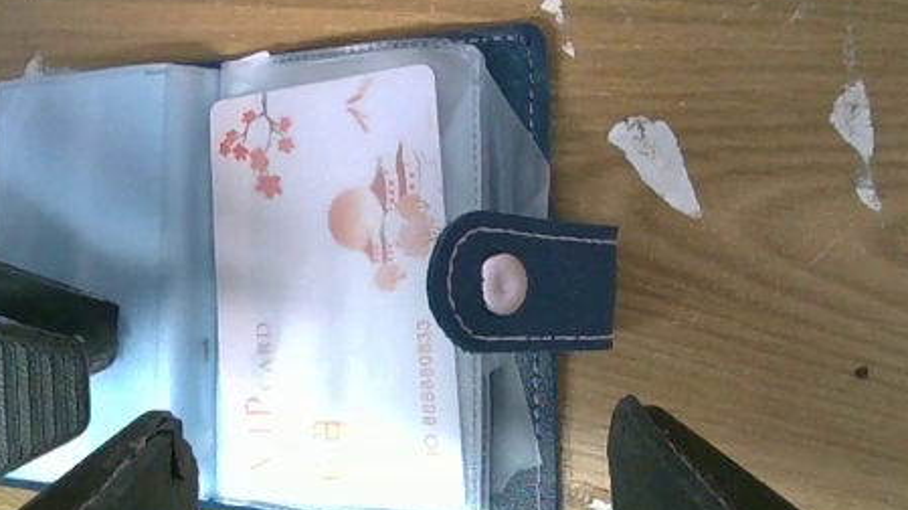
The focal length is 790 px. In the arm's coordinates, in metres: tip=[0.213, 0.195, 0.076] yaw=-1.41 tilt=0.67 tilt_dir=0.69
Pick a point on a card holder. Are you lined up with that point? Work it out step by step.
Card holder: at (160, 282)
Spot straight below the gripper: (517, 388)
Gap right in the picture ~ -0.080 m
Gap up in the picture ~ 0.020 m
Picture right, in the arm's axes = (cos(yaw), sin(yaw)) = (cos(-1.41), sin(-1.41)) = (0.160, -0.987)
Picture up, in the arm's axes = (-sin(yaw), cos(yaw)) = (0.987, 0.160)
Move = gap right * picture right + gap up * picture up = -0.080 * (0.160, -0.987) + 0.020 * (0.987, 0.160) = (0.007, 0.082) m
New position = tip + move = (0.213, 0.195) + (0.007, 0.082) = (0.220, 0.277) m
Length of the move = sqrt(0.007**2 + 0.082**2) = 0.082 m
Lined up (within 0.02 m)? 0.082 >= 0.02, so no
